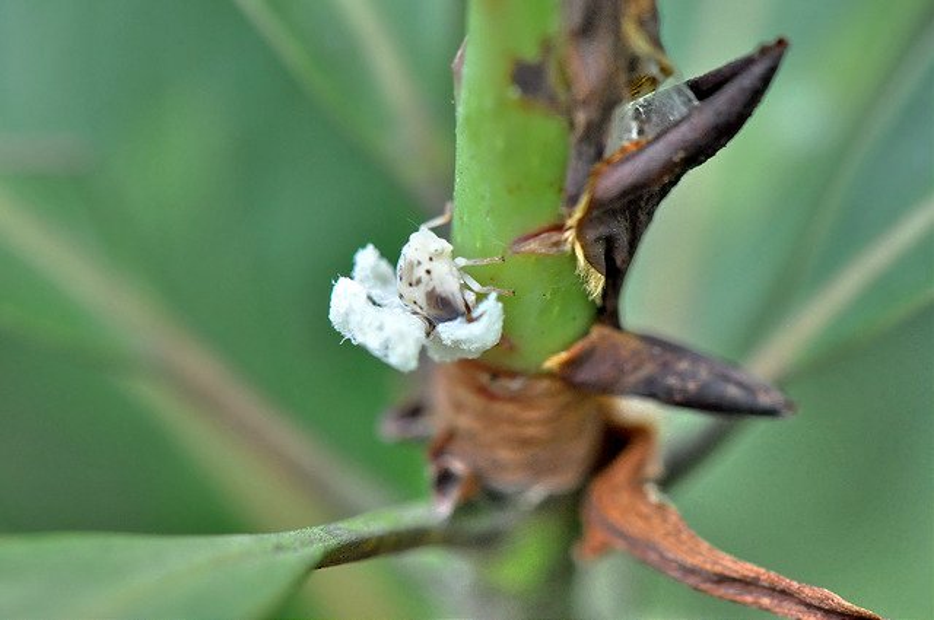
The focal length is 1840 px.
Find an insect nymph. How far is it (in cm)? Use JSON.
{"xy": [438, 277], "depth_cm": 8.0}
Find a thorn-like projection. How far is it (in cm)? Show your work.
Location: (664, 168)
Endpoints: (583, 258), (778, 40)
Span in pixels = sqrt((778 - 583)^2 + (258 - 40)^2) = 292 px
Real span ≈ 1.2 cm
Depth = focal length * real span / span in pixels = 1840 * 1.2 / 292 = 7.6 cm
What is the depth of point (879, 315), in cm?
10.7
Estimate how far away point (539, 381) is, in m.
0.085
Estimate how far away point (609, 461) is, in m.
0.097
